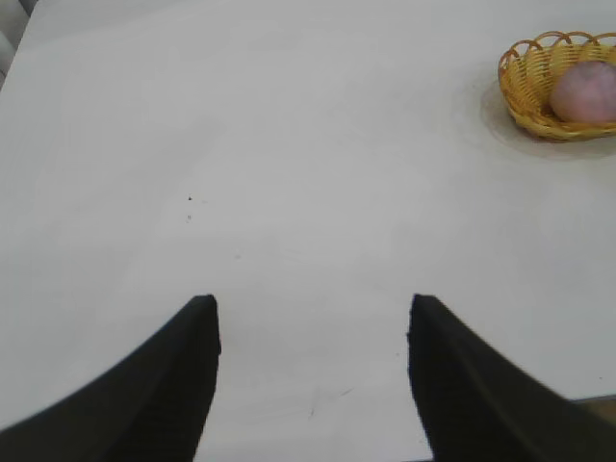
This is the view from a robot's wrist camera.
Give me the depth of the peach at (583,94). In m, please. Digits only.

0.432

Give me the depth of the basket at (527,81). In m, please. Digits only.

0.475

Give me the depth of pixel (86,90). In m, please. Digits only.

0.512

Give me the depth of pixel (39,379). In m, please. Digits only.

0.342

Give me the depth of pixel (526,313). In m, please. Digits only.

0.366

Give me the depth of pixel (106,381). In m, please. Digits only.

0.081

